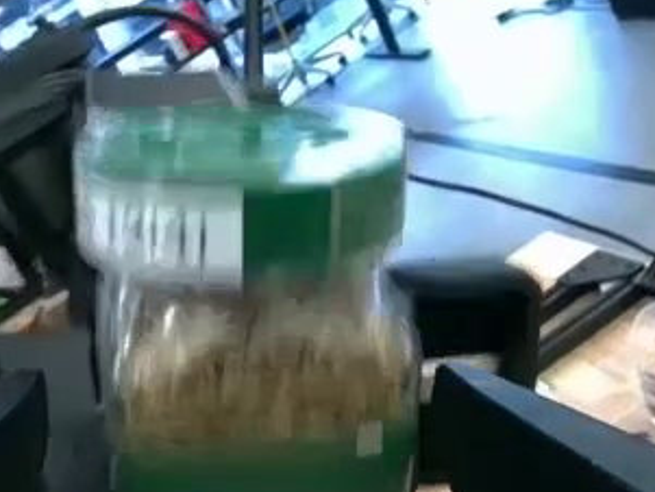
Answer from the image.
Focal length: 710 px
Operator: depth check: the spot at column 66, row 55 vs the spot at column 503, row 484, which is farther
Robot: The spot at column 66, row 55.
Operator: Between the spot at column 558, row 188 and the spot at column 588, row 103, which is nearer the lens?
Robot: The spot at column 558, row 188.
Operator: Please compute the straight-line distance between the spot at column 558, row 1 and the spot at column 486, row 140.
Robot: Approx. 148 cm.
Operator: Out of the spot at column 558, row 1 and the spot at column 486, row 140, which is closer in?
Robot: The spot at column 486, row 140.
